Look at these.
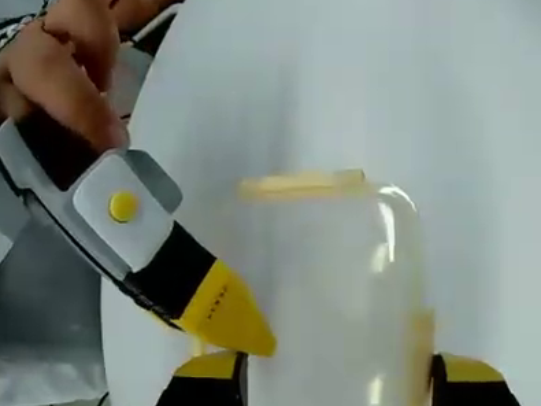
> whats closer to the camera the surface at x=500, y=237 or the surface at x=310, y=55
That would be the surface at x=500, y=237.
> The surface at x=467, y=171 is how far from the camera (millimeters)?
166 millimeters, roughly.
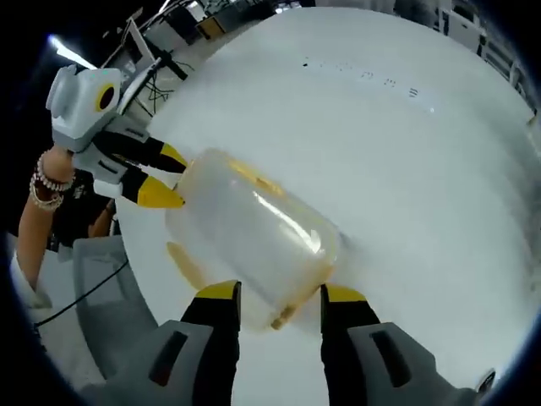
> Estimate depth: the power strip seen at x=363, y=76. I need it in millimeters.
The camera is 221 millimeters from the power strip seen at x=363, y=76.
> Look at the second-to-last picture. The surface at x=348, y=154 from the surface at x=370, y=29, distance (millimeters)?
About 141 millimeters, straight-line.
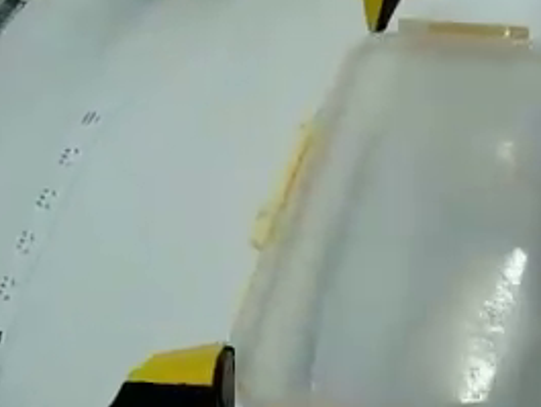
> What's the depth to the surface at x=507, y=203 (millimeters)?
The camera is 178 millimeters from the surface at x=507, y=203.
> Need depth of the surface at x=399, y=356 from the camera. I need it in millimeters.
Looks like 169 millimeters.
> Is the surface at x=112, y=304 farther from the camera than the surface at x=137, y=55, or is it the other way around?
The surface at x=137, y=55 is deeper.
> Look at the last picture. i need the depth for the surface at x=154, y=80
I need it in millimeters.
It's about 373 millimeters away.
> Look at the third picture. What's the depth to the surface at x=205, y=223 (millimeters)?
About 265 millimeters from the camera.
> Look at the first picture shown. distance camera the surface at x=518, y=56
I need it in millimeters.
Depth: 164 millimeters.
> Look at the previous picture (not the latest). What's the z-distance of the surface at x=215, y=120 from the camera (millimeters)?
Close to 310 millimeters.
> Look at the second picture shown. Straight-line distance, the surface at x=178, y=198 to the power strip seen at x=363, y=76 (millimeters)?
About 334 millimeters, straight-line.
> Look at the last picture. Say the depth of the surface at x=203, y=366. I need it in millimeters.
About 107 millimeters.
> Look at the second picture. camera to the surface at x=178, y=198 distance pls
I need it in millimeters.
160 millimeters from the camera.
